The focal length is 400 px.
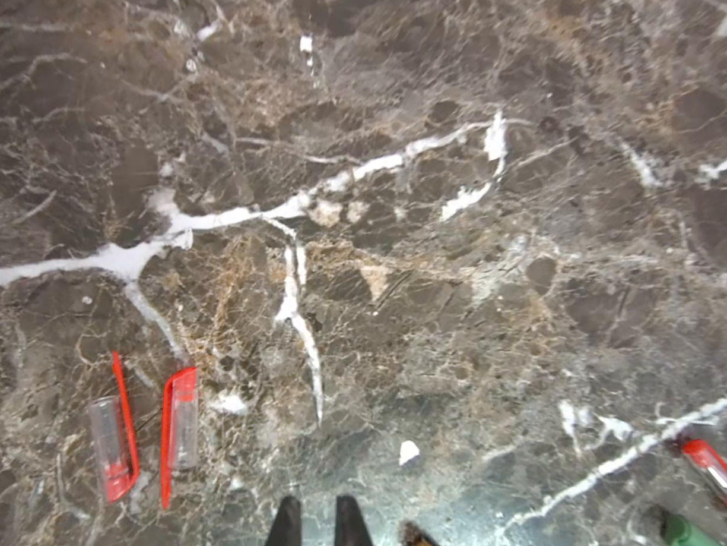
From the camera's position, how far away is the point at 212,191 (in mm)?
160

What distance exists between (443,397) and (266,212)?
0.368ft

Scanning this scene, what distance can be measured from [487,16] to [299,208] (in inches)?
4.99

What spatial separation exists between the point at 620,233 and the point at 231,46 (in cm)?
20.6

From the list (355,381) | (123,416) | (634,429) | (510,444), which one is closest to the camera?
(123,416)

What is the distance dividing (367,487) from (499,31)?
0.684 feet

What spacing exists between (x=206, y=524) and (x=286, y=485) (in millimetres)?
35

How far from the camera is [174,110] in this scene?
0.515 ft

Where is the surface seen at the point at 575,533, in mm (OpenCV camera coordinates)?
(104, 121, 206)

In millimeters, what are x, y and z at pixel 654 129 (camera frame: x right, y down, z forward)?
(149, -69, 230)

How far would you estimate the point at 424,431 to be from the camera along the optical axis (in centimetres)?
18.4

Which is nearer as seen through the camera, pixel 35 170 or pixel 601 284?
pixel 35 170

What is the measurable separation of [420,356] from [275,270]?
0.075m

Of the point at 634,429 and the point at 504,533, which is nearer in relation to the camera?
the point at 504,533

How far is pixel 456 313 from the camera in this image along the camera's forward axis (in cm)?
19.1

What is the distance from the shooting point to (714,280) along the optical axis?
0.781 feet

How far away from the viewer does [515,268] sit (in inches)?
7.94

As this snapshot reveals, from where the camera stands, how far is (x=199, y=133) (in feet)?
0.523

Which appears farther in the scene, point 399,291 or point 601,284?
point 601,284

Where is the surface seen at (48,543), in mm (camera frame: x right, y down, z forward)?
(-120, 97, 135)

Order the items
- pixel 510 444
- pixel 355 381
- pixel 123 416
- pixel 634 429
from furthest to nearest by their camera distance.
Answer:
pixel 634 429 > pixel 510 444 > pixel 355 381 > pixel 123 416

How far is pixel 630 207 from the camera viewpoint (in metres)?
0.223

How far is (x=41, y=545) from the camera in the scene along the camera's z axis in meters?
0.134
